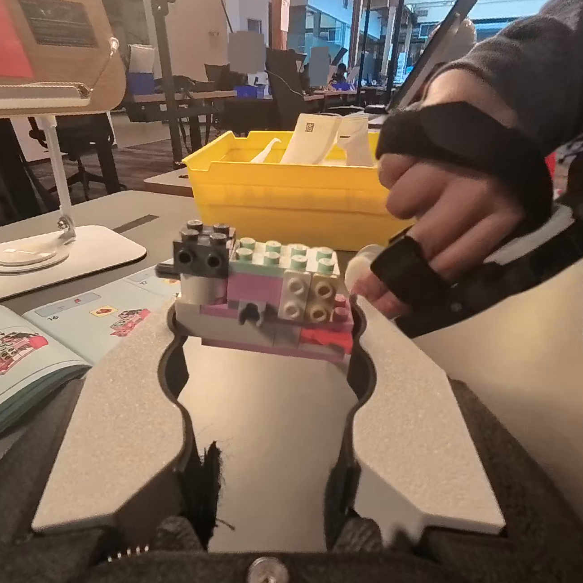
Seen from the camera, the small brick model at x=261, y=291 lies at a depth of 10.6 centimetres.
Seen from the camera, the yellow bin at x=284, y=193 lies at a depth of 43.1 centimetres.
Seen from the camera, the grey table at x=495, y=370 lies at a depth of 26.9 centimetres.
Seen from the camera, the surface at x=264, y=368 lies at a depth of 25.9 centimetres.
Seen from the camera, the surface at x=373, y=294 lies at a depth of 22.4 centimetres.
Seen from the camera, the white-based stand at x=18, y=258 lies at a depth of 39.3 centimetres.
